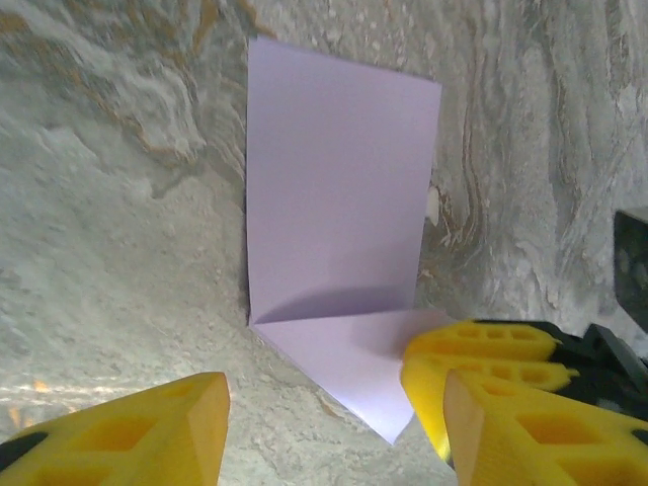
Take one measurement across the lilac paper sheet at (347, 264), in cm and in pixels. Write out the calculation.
Physical size ≈ 16.3 cm
Opposite edges: (340, 60), (353, 411)
Size in pixels = √((353 - 340)² + (411 - 60)²) = 351 px
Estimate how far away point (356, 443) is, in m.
0.211
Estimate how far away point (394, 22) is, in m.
0.164
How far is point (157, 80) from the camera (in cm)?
11.3
